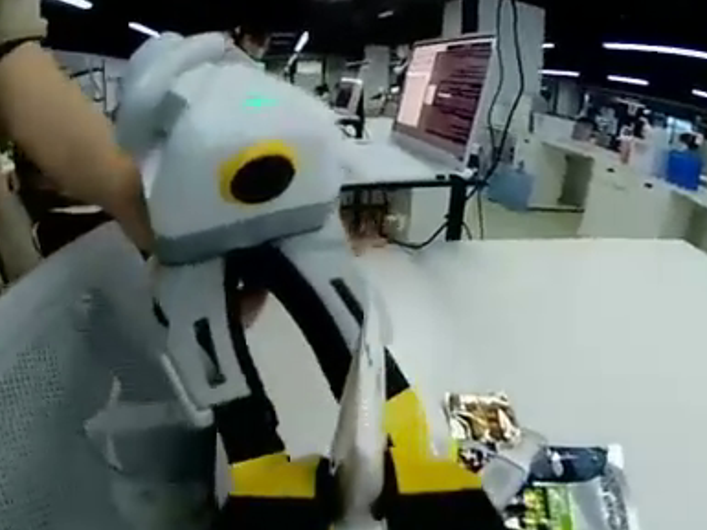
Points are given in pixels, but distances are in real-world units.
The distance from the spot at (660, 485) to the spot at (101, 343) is 47.3 centimetres.
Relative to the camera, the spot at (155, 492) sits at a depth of 22.1 centimetres.
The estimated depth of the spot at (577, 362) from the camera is 36.9 centimetres.
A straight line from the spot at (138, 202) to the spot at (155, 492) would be 20.7 centimetres long.
